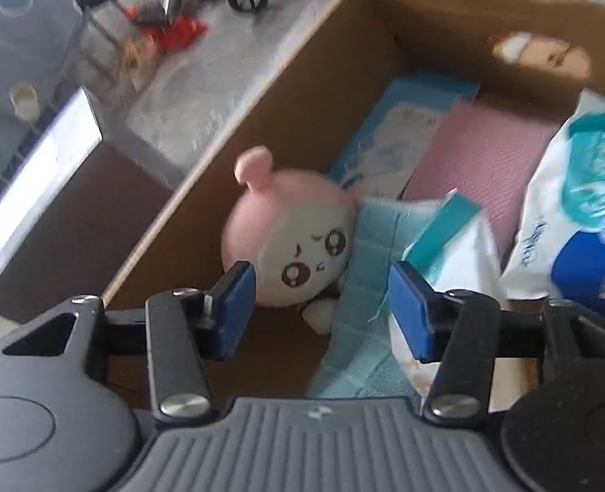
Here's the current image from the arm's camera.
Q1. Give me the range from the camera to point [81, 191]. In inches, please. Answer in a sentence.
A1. Point [81, 191] appears at a camera distance of 37.8in.

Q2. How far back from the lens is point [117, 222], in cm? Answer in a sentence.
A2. In camera coordinates, point [117, 222] has a depth of 104.0cm.

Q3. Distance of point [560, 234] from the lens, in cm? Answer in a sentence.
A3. Point [560, 234] sits 22.8cm from the camera.

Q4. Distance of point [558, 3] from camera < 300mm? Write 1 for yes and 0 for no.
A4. 1

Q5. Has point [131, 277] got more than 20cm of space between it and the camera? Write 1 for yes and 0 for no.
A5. 1

